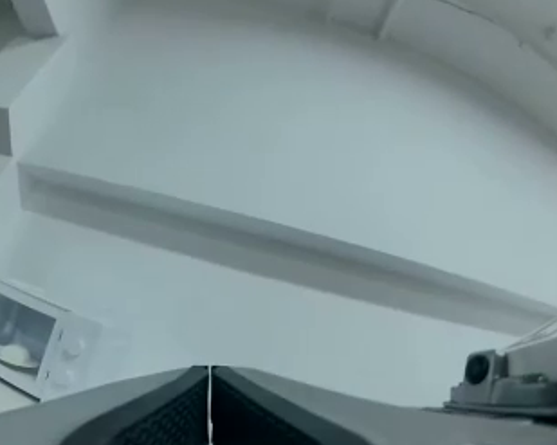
For the spot at pixel x=197, y=382 and the spot at pixel x=238, y=98, whose distance to the camera is larger?
Comparing the spot at pixel x=197, y=382 with the spot at pixel x=238, y=98, the object at greater depth is the spot at pixel x=238, y=98.
From the camera's point of view, how much farther is the spot at pixel x=228, y=36 than the spot at pixel x=112, y=101? Roughly is fine.
Relative to the camera, the spot at pixel x=228, y=36 is deeper than the spot at pixel x=112, y=101 by 14 inches.
If I'm looking through this camera, how far away is the spot at pixel x=58, y=238? Roughly is fine.
The image puts the spot at pixel x=58, y=238 at a depth of 35 inches.
Checking: how far is the spot at pixel x=188, y=294 from my camera right now? Roughly is fine.
The estimated depth of the spot at pixel x=188, y=294 from the camera is 37 inches.
Camera distance of the spot at pixel x=36, y=42? Roughly is fine.
The z-distance from the camera to the spot at pixel x=36, y=42 is 35 inches.
